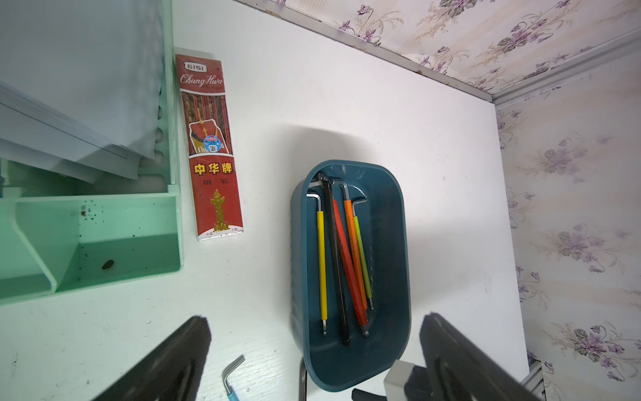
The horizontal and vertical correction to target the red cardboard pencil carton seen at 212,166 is twelve centimetres to the left and zero centimetres up.
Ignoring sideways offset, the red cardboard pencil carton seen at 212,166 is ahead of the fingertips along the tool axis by eighteen centimetres.
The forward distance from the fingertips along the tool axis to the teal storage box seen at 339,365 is ten centimetres.
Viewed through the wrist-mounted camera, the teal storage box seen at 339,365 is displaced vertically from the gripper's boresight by twenty-one centimetres down.
